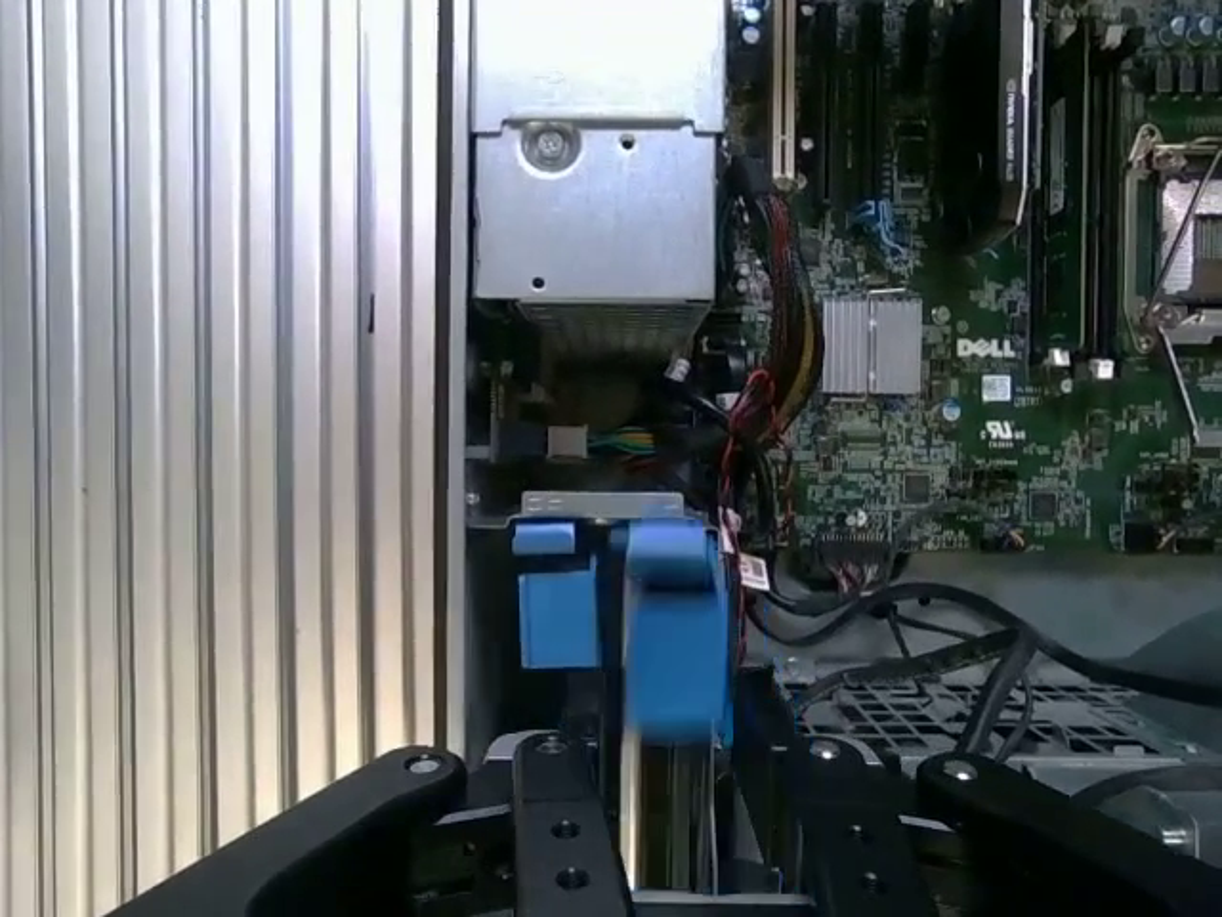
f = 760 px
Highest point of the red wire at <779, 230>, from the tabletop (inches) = 3.6
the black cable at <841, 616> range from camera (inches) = 13.5
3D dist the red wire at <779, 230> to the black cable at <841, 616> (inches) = 6.9
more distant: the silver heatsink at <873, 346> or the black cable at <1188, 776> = silver heatsink
